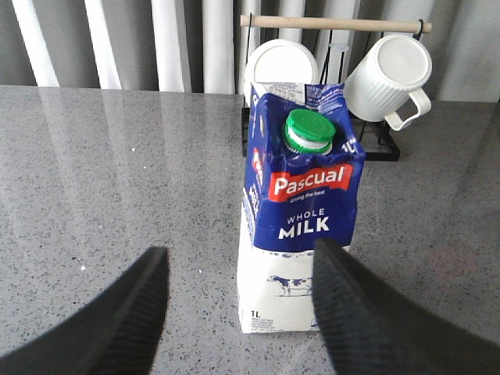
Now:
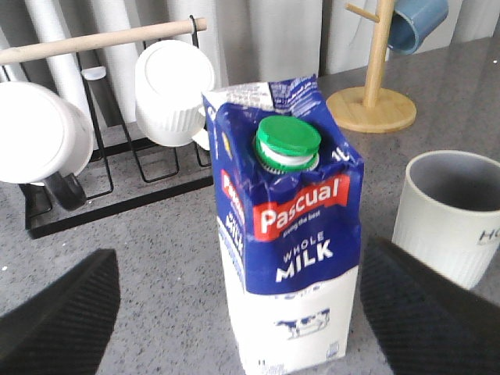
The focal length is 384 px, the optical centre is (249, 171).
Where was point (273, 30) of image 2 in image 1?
[469, 48]
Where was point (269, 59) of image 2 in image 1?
[455, 74]
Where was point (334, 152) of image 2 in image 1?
moved
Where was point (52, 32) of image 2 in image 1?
[292, 11]
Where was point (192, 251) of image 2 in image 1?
[364, 202]
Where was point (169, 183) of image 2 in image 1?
hidden
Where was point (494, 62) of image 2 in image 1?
out of view
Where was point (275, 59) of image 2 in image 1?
[461, 75]
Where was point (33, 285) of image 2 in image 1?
hidden
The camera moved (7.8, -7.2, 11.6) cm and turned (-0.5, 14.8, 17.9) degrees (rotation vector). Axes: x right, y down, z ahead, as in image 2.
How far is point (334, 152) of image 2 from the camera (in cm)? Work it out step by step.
Match in image 1: it moved, so can't triangulate
Depth by eye ≈ 18.5 cm
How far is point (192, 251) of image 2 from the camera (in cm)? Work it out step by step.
Match in image 1: (364, 202)
Lens distortion: small
With the camera's turn undone = (364, 202) rotated by (0.5, -14.8, -17.9) degrees = (266, 177)
Disparity in x = 266 − 192 = 74 px
Pixels from centre = 266 − 249 = 17 px
Depth = (focal length × move right − pixels from centre × move ahead) / disparity = (384 × 7.8 − 17 × 11.6) / 74 = (2995.2 − 197.2) / 74 = 2798 / 74 = 37.8 cm
